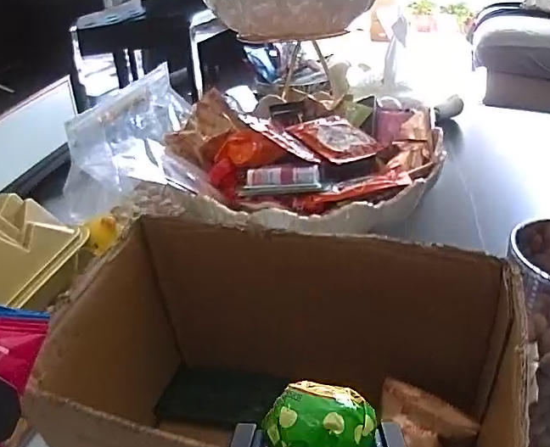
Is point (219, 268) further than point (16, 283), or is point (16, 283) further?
point (16, 283)

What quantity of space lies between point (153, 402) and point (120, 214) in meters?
0.23

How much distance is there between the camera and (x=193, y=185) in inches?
19.46

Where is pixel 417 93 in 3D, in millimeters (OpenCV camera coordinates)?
(200, -191, 721)

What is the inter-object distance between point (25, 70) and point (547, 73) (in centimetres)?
176.6

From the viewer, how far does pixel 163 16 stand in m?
1.95

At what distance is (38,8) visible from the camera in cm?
151.3

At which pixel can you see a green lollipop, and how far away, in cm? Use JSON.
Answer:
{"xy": [320, 427], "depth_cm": 10.0}

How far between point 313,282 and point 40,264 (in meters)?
0.22

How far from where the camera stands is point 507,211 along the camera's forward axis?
1.925ft

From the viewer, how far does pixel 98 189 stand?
512 mm

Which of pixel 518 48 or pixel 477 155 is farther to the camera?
pixel 518 48

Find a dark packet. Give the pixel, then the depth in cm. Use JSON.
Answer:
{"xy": [216, 397], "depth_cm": 36.3}

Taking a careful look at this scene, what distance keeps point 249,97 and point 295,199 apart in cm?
37.1

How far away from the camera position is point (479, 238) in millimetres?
544

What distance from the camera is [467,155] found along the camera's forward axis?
727mm

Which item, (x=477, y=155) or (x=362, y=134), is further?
(x=477, y=155)

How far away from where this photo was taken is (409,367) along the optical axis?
0.32 meters

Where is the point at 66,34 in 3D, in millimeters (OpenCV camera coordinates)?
(-679, -631, 1539)
